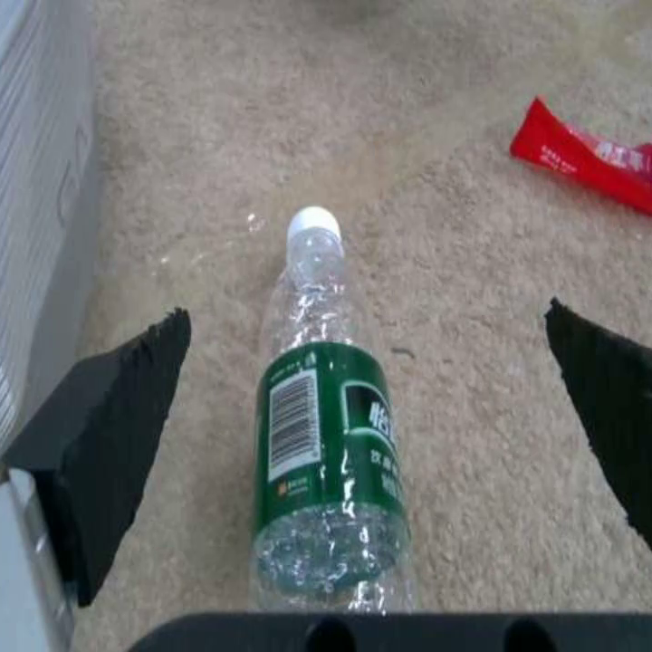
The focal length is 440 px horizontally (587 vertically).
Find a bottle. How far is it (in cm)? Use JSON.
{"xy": [325, 436], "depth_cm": 16.3}
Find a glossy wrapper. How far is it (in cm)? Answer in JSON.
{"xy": [643, 172], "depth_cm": 36.1}
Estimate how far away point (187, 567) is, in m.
0.19
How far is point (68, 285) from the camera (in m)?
0.18
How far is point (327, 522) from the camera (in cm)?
14.8
